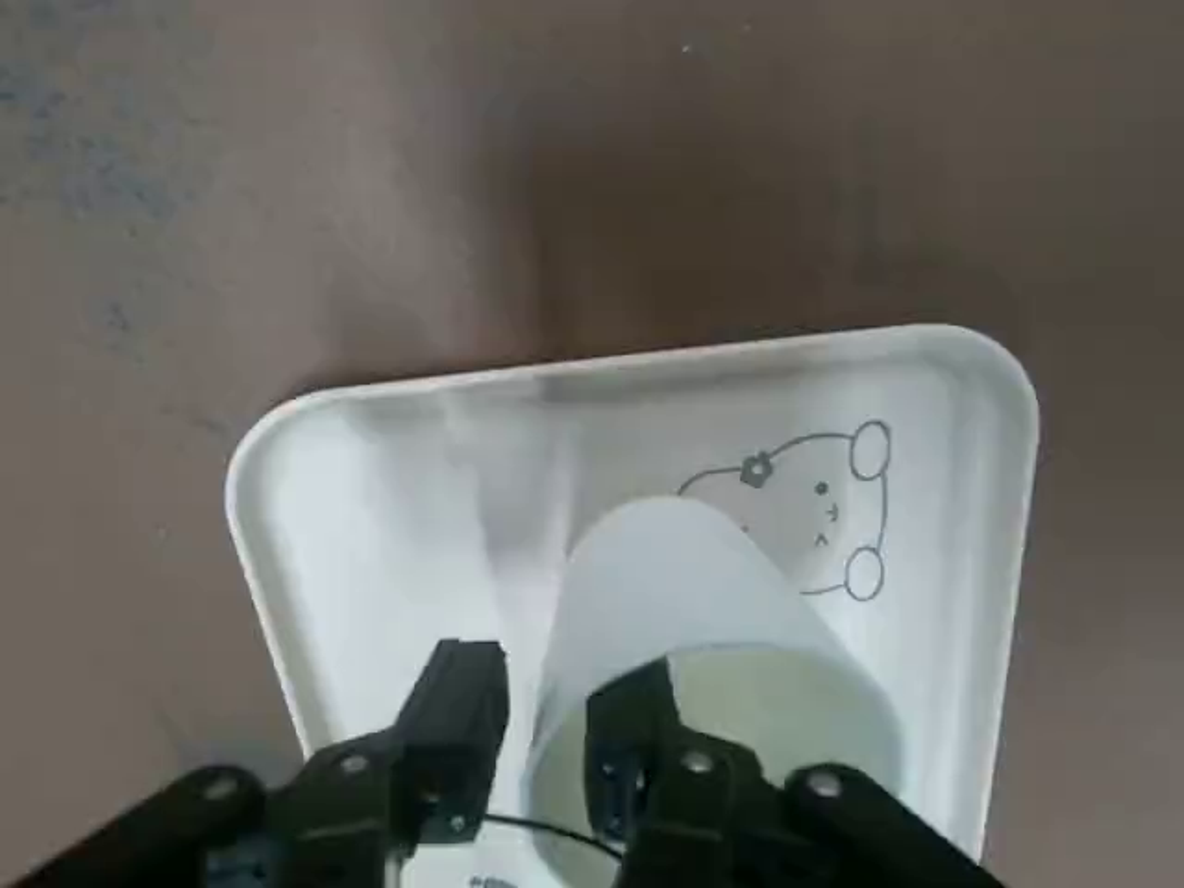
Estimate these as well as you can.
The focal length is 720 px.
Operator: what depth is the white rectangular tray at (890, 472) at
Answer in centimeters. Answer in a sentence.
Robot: It's roughly 20.8 centimetres from the lens.
